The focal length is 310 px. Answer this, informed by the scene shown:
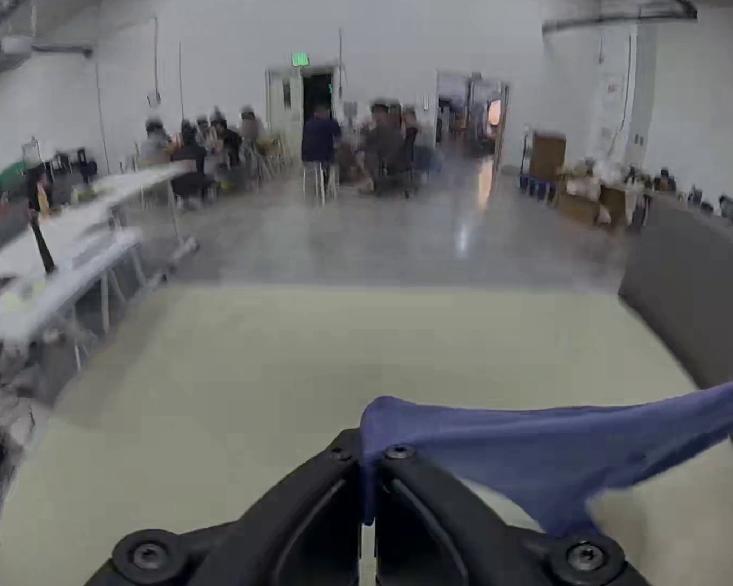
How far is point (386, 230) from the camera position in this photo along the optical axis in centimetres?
266.1

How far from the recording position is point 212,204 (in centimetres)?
327.9

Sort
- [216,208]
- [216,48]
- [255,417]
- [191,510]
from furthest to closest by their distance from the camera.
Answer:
[216,48] > [216,208] > [255,417] > [191,510]

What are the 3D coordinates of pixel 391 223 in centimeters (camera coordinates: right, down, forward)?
(23.6, -64.4, 281.1)

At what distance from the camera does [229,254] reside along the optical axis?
221.2 cm

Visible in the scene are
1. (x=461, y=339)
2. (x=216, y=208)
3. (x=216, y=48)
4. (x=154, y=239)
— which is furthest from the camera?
(x=216, y=48)

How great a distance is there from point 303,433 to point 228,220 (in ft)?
9.063

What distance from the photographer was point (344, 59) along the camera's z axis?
446.5 cm

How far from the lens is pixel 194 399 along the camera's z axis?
583 mm

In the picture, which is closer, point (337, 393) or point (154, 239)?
point (337, 393)

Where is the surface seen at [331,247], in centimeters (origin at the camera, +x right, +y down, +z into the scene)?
(-26.7, -35.1, 234.9)

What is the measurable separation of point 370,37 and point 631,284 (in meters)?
5.713

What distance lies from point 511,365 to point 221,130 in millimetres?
4295

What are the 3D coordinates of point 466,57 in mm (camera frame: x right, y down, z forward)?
(1845, -4344, 4381)

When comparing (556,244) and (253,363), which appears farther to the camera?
(556,244)

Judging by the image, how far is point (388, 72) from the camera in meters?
4.582

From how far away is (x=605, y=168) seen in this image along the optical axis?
3307 millimetres

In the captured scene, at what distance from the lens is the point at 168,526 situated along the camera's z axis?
35.0cm

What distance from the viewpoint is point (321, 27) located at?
13.681 ft

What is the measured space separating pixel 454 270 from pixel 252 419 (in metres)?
1.866

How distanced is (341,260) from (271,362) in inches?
61.09

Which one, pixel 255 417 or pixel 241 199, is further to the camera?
pixel 241 199

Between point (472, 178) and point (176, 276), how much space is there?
4.507 m
